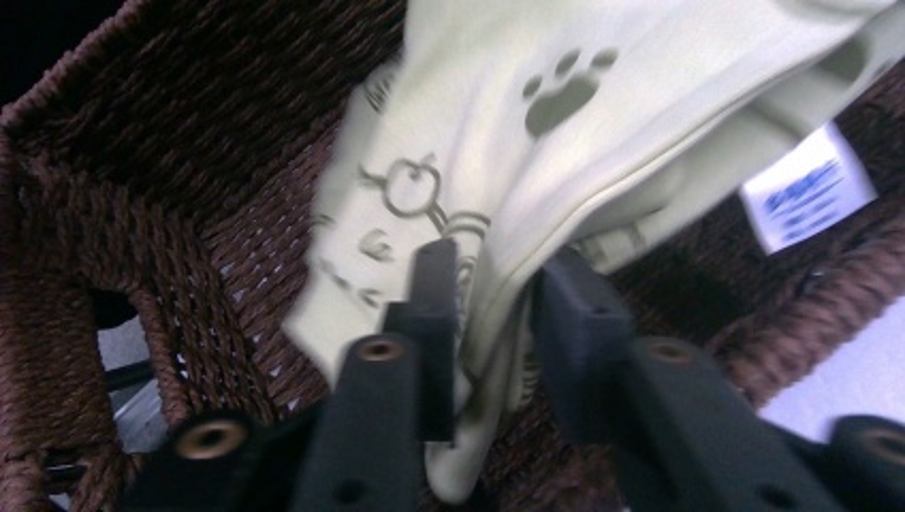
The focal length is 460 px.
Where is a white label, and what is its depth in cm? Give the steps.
Pixel: (807, 188)
Endpoints: (751, 227), (857, 156)
Size in the image = sqrt((857 - 751)^2 + (227 - 156)^2) = 128 px
Real size ≈ 4.6 cm
Depth = focal length * real size / size in the image = 460 * 4.6 / 128 = 16.5 cm
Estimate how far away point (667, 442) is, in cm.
5.5
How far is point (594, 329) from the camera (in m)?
0.07
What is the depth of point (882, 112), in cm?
17.7
